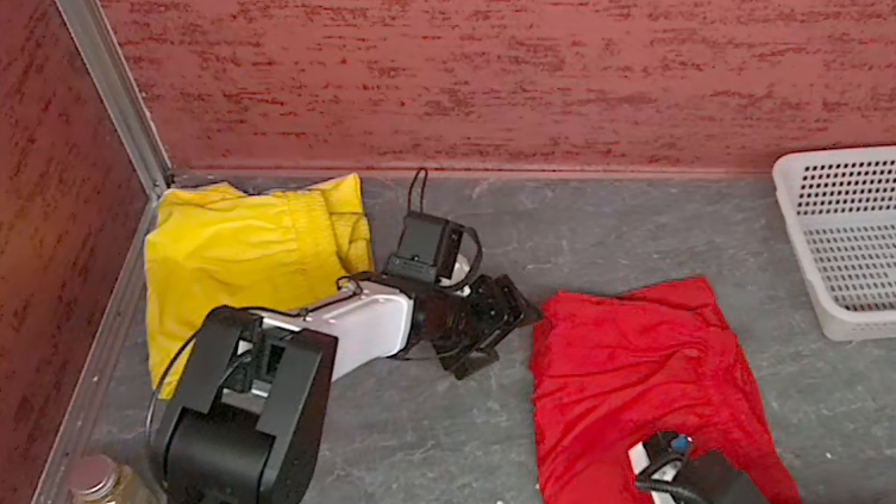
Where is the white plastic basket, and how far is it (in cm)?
(890, 243), 115.9 cm
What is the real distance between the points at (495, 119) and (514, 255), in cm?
19.6
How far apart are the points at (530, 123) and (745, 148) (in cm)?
31.3
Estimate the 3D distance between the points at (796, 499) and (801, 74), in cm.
54.9
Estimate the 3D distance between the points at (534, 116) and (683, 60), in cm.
21.7
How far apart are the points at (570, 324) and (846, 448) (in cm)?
34.3
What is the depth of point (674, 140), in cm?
122.0
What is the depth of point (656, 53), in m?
1.103
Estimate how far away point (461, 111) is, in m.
1.185
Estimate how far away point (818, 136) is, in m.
1.237
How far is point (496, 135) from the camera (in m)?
1.206
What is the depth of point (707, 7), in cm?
105.9
